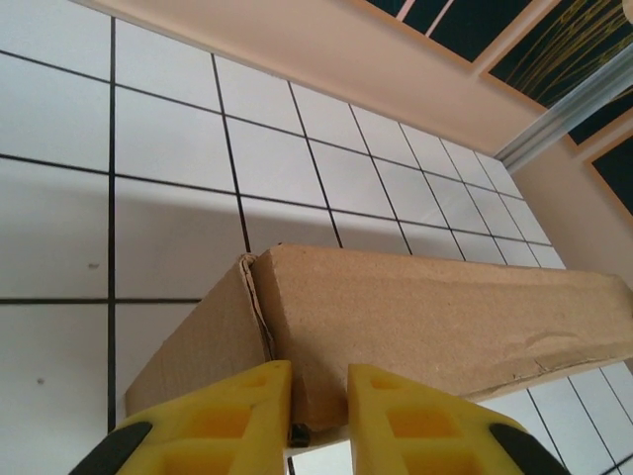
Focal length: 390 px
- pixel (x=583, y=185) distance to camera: 717 millimetres
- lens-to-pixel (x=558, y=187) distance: 750 millimetres
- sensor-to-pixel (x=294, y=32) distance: 479 millimetres
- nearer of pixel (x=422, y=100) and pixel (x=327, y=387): pixel (x=327, y=387)
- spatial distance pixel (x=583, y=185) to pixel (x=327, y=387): 807 millimetres
